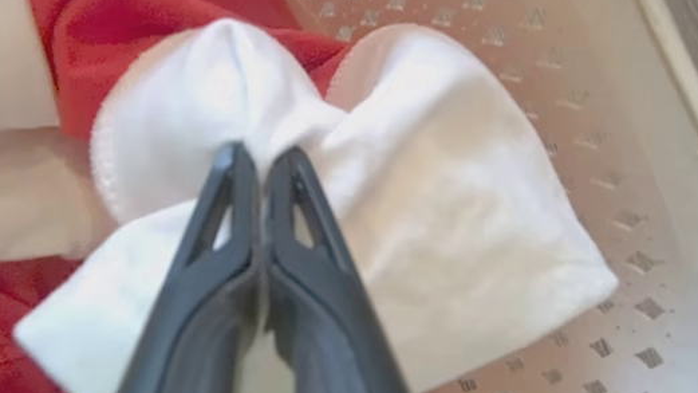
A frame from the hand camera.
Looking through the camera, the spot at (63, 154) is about 17.3 centimetres away.
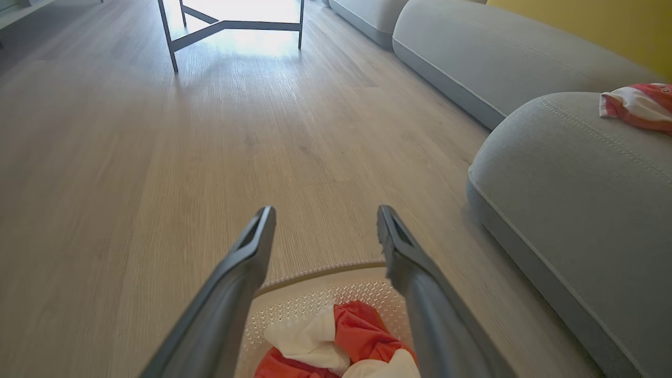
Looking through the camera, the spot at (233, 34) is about 146.7 centimetres away.
